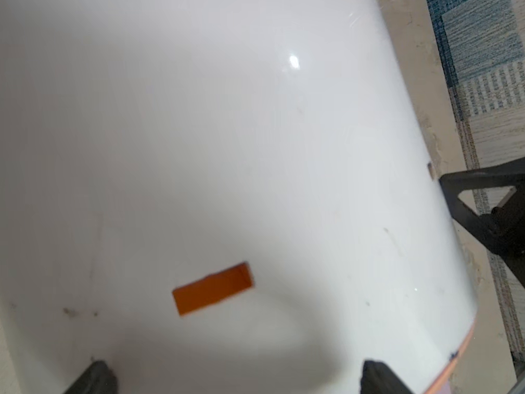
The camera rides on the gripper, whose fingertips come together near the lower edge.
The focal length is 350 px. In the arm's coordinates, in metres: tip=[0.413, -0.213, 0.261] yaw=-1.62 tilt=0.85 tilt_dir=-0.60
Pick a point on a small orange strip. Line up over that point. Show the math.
Small orange strip: at (218, 286)
Spot straight below the gripper: (246, 380)
Gap right in the image ≈ -0.010 m
Gap up in the image ≈ 0.024 m
Image right, in the arm's axes = (cos(yaw), sin(yaw)) = (cos(-1.62), sin(-1.62)) = (-0.049, -0.999)
Image up, in the arm's axes = (-sin(yaw), cos(yaw)) = (0.999, -0.049)
Move = gap right × image right + gap up × image up = -0.010 × (-0.049, -0.999) + 0.024 × (0.999, -0.049) = (0.024, 0.009) m
Goal = tip + move = (0.413, -0.213) + (0.024, 0.009) = (0.437, -0.204) m
Length of the move = √(0.024² + 0.009²) = 0.026 m
Already lined up (within 0.02 m)? 0.026 ≥ 0.02, so no
